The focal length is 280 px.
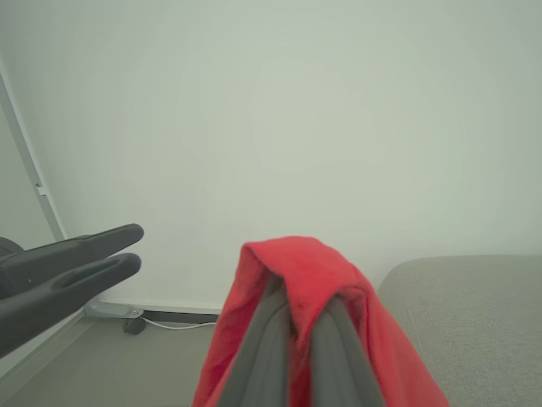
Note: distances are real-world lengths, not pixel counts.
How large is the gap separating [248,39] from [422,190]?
0.528 m

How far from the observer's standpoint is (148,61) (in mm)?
718

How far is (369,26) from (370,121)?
18.5 centimetres

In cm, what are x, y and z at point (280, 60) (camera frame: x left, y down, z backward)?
(-2.3, -31.4, -64.2)

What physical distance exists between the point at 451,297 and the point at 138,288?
37.27 inches

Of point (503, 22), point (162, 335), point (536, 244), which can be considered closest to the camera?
point (503, 22)

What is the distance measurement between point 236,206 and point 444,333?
22.64 inches

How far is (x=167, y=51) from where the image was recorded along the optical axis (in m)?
0.699

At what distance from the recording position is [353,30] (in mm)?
587

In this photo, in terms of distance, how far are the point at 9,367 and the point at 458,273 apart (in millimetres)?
1133

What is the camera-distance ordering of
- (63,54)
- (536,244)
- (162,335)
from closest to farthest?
(536,244)
(63,54)
(162,335)

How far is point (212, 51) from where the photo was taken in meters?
0.674

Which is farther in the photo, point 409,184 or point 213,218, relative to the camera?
point 213,218

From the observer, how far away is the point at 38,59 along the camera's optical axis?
0.784 m

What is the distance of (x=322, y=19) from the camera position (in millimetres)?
595

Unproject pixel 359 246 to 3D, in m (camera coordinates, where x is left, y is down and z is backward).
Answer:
(-0.241, 0.115, -0.736)

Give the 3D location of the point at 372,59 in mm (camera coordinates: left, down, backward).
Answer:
(-214, -304, -593)

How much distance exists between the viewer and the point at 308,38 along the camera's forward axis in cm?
61.4

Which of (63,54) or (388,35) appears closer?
(388,35)

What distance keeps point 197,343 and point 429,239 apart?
29.67 inches

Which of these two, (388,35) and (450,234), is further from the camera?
(450,234)

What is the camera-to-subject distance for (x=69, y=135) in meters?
0.832

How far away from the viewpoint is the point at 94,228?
0.922m
